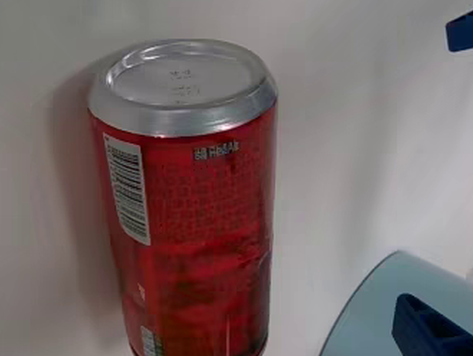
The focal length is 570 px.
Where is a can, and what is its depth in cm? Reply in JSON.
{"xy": [184, 155], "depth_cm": 13.6}
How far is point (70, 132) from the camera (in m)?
0.167
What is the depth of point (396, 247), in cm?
42.8
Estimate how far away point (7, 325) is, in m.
0.177
